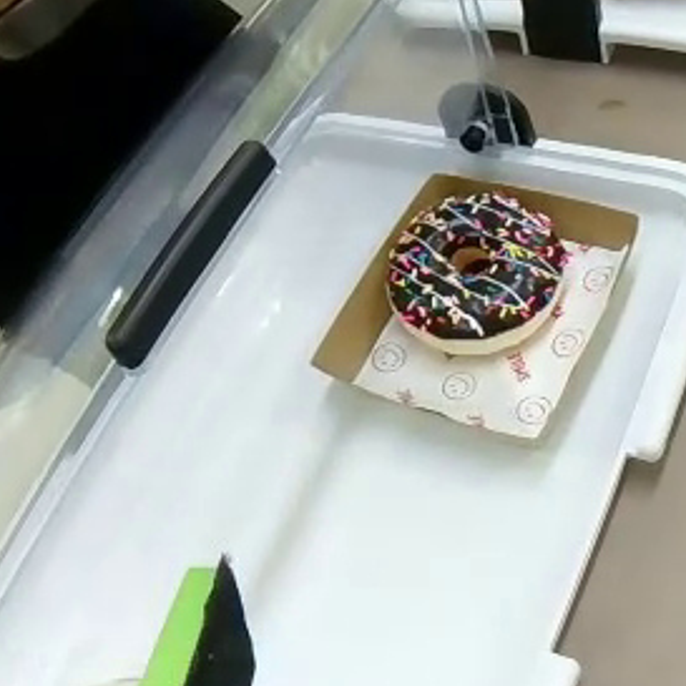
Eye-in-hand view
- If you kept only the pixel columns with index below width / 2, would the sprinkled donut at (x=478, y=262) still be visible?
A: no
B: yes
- A
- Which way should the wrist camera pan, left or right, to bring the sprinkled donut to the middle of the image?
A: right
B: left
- A
